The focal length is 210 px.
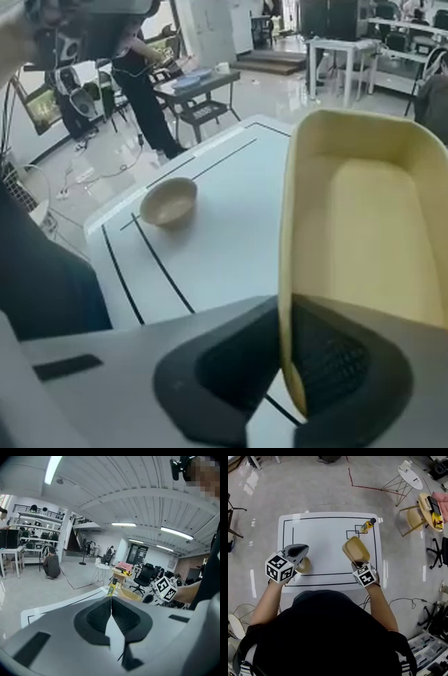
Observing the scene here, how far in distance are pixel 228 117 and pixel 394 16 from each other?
2.49m

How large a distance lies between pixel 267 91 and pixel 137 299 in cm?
326.8

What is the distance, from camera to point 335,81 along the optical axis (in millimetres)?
2466

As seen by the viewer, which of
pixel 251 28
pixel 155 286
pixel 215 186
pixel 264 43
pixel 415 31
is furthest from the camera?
pixel 264 43

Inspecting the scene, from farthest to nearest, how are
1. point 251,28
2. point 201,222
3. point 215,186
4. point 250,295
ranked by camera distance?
point 251,28, point 215,186, point 201,222, point 250,295

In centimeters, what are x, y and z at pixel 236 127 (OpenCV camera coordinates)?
(2.8, -29.1, 60.3)

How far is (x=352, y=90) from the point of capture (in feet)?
6.98

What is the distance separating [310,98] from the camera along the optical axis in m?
2.30

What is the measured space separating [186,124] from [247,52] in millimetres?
3399

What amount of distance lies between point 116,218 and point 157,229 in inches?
5.17

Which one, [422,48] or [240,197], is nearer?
[240,197]

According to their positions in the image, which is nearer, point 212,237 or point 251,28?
point 212,237

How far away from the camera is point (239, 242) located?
36.0 centimetres

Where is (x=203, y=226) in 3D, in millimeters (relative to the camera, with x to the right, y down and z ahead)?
(-39, 5, 404)

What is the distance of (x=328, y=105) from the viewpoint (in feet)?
6.81

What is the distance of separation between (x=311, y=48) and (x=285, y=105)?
2.554ft

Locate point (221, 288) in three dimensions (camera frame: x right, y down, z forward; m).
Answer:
(-0.006, 0.096, 0.322)

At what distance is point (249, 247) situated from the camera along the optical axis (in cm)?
34.9

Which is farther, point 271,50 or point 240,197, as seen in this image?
point 271,50

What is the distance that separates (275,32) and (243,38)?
5.072 ft

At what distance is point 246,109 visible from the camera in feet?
8.15

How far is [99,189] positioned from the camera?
90.36 inches

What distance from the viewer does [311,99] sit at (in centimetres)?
226.2
